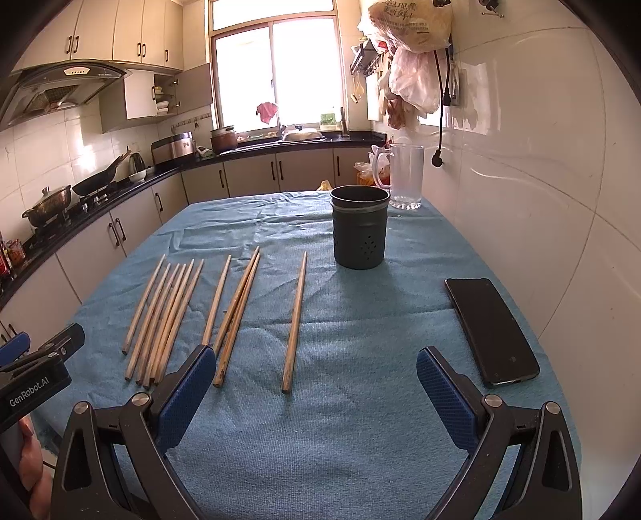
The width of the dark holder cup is 0.070 m.
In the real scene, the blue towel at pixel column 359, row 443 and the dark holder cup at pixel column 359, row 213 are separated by 0.246 m, point to point.
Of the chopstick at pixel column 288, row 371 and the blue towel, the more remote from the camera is the chopstick.
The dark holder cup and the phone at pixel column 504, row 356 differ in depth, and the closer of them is the phone.
